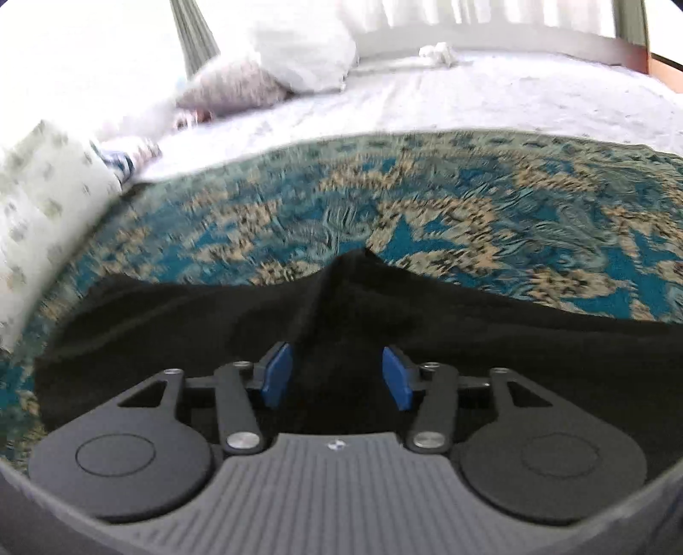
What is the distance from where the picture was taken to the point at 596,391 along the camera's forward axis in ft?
0.370

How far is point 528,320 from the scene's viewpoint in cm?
17.0

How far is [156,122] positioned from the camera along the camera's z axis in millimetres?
1258

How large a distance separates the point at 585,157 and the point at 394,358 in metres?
0.402

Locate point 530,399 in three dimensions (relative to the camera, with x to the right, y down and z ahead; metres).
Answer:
(0.052, 0.034, 0.069)

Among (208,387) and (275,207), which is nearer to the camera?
(208,387)

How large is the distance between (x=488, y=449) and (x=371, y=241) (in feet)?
0.756

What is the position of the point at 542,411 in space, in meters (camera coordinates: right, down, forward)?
(0.048, 0.033, 0.058)

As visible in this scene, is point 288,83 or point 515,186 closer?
point 515,186

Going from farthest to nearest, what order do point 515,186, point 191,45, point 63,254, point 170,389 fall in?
point 191,45, point 63,254, point 515,186, point 170,389

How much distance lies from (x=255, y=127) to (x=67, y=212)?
47.3 cm

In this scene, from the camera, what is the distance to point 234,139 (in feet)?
2.166

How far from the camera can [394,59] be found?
1.043 m

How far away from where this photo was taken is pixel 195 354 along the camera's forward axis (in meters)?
0.181

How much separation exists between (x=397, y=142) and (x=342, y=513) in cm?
44.5

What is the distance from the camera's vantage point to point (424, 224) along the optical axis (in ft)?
0.897

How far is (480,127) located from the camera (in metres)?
0.413

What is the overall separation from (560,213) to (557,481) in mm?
279

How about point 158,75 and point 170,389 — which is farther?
point 158,75

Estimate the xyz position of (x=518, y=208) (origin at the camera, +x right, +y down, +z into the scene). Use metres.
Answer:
(0.169, -0.059, 0.258)

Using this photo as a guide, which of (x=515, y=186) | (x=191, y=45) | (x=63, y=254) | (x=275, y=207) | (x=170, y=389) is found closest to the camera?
(x=170, y=389)

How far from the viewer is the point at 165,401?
6.7cm

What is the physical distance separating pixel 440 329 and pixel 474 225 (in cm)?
13.2
